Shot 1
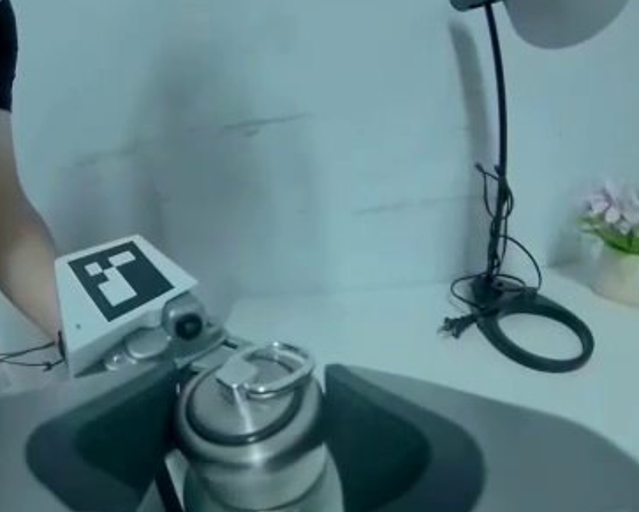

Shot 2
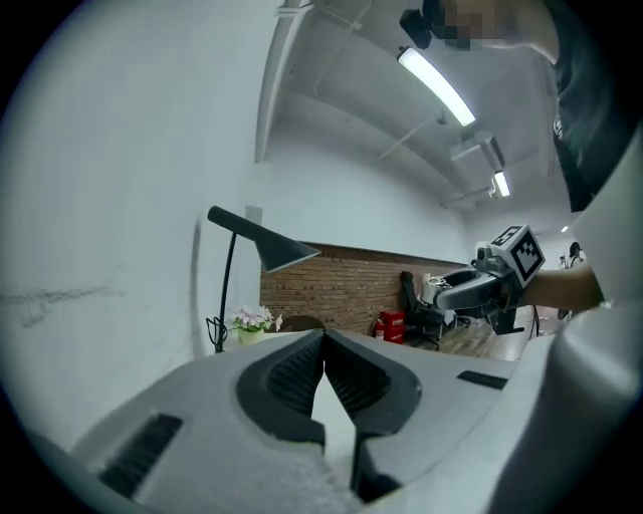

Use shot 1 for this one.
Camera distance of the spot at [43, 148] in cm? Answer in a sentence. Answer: The depth at the spot at [43, 148] is 33 cm.
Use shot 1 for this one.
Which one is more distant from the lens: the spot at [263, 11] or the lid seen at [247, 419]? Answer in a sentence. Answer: Between the spot at [263, 11] and the lid seen at [247, 419], the greater distance from the camera belongs to the spot at [263, 11].
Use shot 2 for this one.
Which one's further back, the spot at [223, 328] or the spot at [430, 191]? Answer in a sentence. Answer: For the spot at [223, 328] versus the spot at [430, 191], the deeper object is the spot at [430, 191].
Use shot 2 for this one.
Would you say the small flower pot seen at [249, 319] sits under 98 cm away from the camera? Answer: yes
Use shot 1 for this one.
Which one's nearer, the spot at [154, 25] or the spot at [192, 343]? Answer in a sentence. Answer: Of the spot at [154, 25] and the spot at [192, 343], the one in front from the camera's view is the spot at [192, 343].
